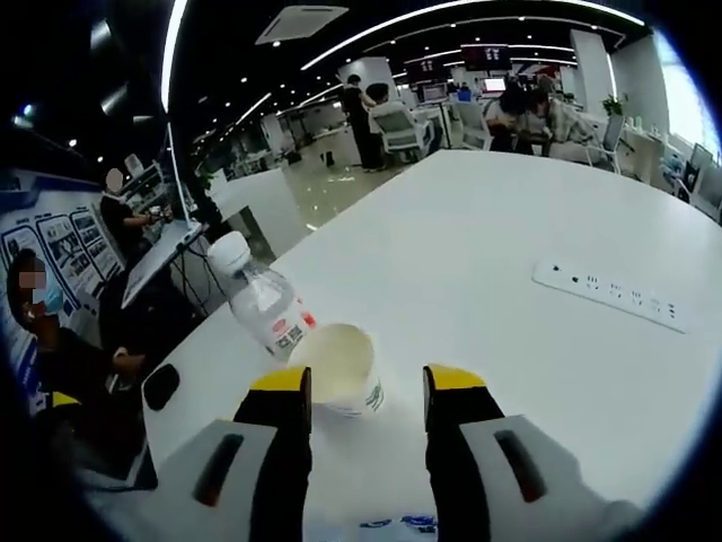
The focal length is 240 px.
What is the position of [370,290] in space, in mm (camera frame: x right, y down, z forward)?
(7, 35, 336)

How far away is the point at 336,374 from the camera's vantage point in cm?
16.2

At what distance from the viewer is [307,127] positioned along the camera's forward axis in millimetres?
4745

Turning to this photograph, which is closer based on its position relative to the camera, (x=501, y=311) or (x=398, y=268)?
(x=501, y=311)

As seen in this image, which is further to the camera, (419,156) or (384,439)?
(419,156)

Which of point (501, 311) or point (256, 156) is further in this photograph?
point (256, 156)

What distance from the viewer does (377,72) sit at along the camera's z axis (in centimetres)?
406.7

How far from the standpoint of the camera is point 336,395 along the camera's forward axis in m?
0.147

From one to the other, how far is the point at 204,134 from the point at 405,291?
5718mm

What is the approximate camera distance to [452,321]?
25.5 cm

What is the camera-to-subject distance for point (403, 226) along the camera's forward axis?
450 millimetres

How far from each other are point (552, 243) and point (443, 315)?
22.5 centimetres

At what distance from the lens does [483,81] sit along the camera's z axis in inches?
77.17

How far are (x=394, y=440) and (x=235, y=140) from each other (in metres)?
5.878

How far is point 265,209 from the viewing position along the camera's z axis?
69.97 inches

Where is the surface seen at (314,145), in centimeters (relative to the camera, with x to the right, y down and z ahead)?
(-110.7, -260.0, 458.4)

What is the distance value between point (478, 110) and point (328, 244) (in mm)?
2148

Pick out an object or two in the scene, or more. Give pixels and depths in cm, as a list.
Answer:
- red label (282, 325): 18.7 cm
- white desk (509, 226): 35.6 cm
- white paper cup (337, 368): 16.5 cm
